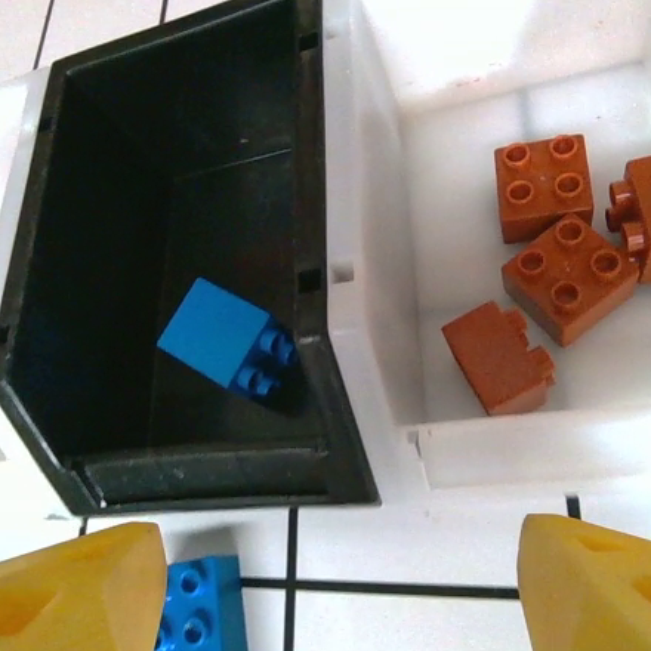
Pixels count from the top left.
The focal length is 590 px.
[request] In the camera image, which one lacks the other on its right side: the orange-brown brick at (x=543, y=184) or the blue lego at (x=228, y=339)?
[reply] the orange-brown brick
[request] Leave the rightmost of the two items and take the other. Which one gets taken, the orange brick at (x=508, y=373) or the blue lego at (x=228, y=339)?
[reply] the blue lego
[request] Suppose two copies of the orange-brown brick at (x=543, y=184) slid sideways at the same speed in opposite directions. Which way, right or left, is the one that exits the photo first going?
[reply] right
[request] Taking image rows numbered from the bottom, is the row of the orange brick at (x=508, y=373) minus the row of the orange-brown brick at (x=543, y=184) positive or negative?
[reply] negative
